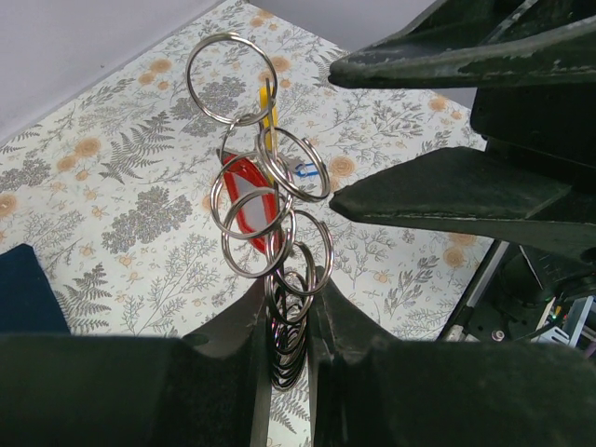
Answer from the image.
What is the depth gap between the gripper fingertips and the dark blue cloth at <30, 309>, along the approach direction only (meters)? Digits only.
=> 0.121
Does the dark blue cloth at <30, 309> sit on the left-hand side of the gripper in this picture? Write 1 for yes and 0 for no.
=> 1
